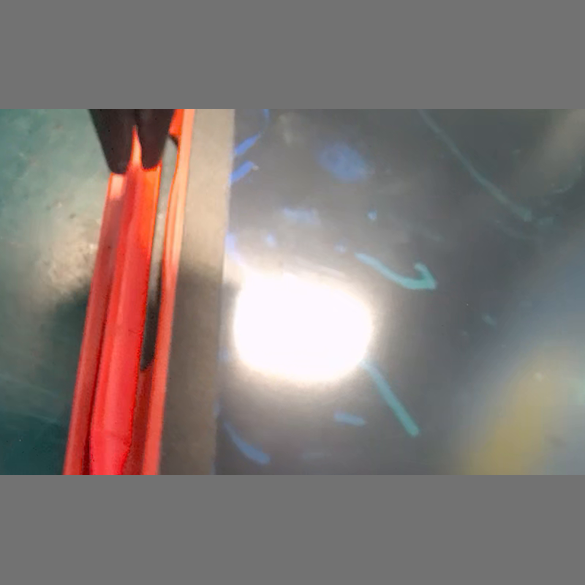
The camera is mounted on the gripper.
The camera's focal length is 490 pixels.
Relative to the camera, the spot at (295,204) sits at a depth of 4.6 inches.
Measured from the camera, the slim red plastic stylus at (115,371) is 3.1 inches away.
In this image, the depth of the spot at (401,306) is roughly 4.4 inches.
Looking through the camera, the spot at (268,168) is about 4.8 inches away.
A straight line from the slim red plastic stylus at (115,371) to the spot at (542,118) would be 5.0 inches long.
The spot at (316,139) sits 5.1 inches from the camera.
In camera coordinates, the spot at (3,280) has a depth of 3.6 inches.
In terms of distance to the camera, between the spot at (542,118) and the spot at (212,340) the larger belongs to the spot at (542,118).
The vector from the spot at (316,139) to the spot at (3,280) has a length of 3.1 inches.
